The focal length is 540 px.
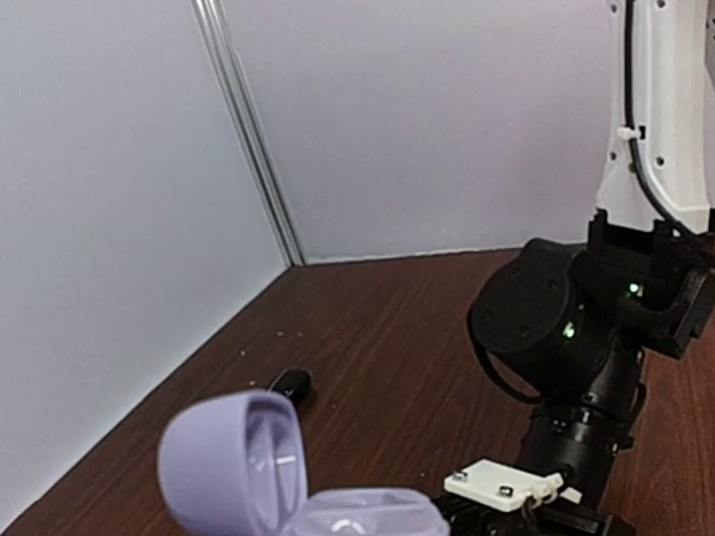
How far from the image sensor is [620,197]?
29.5 centimetres

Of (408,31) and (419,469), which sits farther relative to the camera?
(408,31)

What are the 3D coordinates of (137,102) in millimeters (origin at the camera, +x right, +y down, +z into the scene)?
(-329, -250, 742)

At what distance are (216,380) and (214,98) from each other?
49.1cm

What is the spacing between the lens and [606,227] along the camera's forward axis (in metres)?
0.31

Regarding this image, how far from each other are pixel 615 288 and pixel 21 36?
2.374 feet

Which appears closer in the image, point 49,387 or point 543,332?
point 543,332

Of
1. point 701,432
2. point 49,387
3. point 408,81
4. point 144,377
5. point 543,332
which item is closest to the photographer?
point 543,332

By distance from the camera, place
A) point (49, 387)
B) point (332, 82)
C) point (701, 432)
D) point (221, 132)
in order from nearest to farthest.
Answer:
point (701, 432) → point (49, 387) → point (332, 82) → point (221, 132)

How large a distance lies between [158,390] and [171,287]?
16.2 centimetres

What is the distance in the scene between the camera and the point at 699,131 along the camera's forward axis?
0.895 ft

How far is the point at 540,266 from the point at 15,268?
0.59 meters

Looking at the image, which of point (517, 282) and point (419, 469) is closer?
point (517, 282)

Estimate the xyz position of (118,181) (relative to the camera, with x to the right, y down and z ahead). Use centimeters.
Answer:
(-33.7, -12.5, 70.8)

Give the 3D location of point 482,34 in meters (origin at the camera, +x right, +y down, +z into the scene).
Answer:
(0.173, -0.327, 0.695)

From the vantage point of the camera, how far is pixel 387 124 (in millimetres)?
829

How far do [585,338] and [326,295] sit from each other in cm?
57.7

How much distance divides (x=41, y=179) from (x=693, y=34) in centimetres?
69.0

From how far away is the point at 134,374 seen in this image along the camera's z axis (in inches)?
27.50

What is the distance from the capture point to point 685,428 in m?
0.36

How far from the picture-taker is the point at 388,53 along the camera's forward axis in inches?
30.37

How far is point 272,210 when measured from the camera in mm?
992

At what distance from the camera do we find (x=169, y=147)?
0.79m
